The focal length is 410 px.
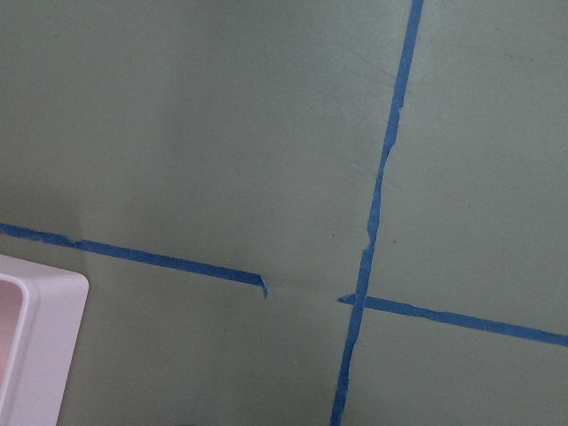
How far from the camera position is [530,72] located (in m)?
0.373

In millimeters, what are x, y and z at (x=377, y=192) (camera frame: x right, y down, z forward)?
(83, -18, 370)

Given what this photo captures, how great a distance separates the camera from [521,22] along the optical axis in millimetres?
376

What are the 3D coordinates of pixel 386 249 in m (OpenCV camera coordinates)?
(0.091, 0.034, 0.367)

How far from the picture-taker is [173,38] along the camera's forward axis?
38.4 cm

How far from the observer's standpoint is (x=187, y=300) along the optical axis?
0.370 m

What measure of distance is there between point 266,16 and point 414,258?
0.857ft

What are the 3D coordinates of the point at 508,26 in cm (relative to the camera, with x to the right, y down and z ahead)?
(20.6, -17.1, 37.6)

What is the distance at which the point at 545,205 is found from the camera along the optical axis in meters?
0.366

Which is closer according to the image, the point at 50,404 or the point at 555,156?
the point at 50,404

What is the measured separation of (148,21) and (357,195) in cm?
25.4

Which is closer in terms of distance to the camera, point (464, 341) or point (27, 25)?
point (464, 341)

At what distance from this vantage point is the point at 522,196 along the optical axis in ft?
1.204

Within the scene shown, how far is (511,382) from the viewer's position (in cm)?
35.9

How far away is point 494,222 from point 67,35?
0.431 m

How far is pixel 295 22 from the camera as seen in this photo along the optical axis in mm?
381

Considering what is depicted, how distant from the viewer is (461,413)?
1.175ft

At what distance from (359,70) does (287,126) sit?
8.4cm

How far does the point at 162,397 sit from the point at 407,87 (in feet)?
1.168

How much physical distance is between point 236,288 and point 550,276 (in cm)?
28.0

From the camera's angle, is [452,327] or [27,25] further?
[27,25]
